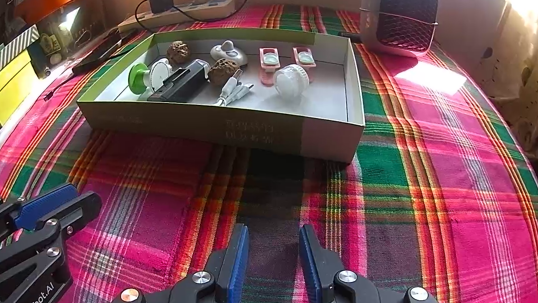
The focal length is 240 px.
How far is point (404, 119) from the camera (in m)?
0.192
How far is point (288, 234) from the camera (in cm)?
13.0
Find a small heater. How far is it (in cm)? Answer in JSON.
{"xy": [399, 10], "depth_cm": 22.0}
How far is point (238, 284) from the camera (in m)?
0.082
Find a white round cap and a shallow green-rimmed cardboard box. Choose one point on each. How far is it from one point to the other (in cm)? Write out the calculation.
White round cap: at (291, 79), depth ≈ 18.7 cm
Shallow green-rimmed cardboard box: at (234, 129), depth ≈ 15.3 cm
Offset across the image ≈ 6.3 cm
Depth offset = 18.7 − 15.3 = 3.4 cm
Distance = √(offset across the image² + depth offset²) = √(6.3² + 3.4²) = 7.2 cm
